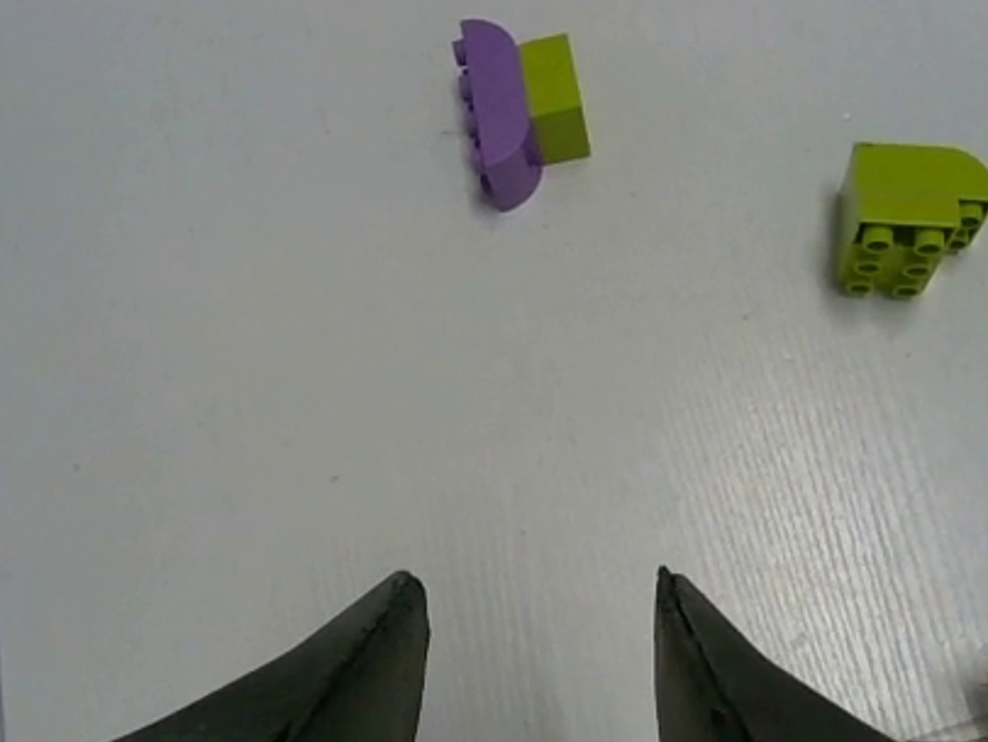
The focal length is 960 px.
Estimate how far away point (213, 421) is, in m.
0.36
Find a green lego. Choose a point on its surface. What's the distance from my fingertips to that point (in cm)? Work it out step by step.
Where the fingertips would meet: at (538, 596), depth: about 14.9 cm
Green lego: at (916, 206), depth: about 30.2 cm
Ahead = object depth - fingertip depth = 30.2 - 14.9 = 15.3 cm
Right of the fingertips: about 11.3 cm
Down from the fingertips: about -10.7 cm
Straight-line distance = sqrt(ahead^2 + right^2 + down^2) = sqrt(15.3^2 + 11.3^2 + (-10.7)^2) = 21.8 cm
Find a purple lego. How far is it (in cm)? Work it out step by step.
Position in the image: (494, 96)
Edge pixels: (479, 20), (517, 206)
Apparent span = sqrt((517 - 479)^2 + (206 - 20)^2) = 190 px
Actual span: about 6.9 cm
Depth = focal length * actual span / apparent span = 960 * 6.9 / 190 = 34.9 cm
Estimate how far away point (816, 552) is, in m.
0.32
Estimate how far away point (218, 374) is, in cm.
36.3
